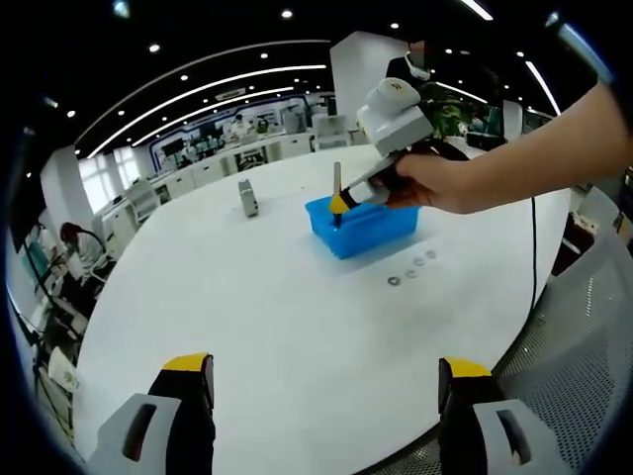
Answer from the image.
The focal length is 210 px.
Could you estimate how far the point at x=395, y=140 is from the camera, in metres? -> 0.176 meters
How far off is the point at x=207, y=205 from whoever took this picture, in metres? -> 0.617 meters
Between the point at x=305, y=195 and the point at x=285, y=343, which is further from where the shot was taken? -> the point at x=305, y=195
What's the camera depth reading for the point at x=232, y=101, in metres? -> 3.965 meters
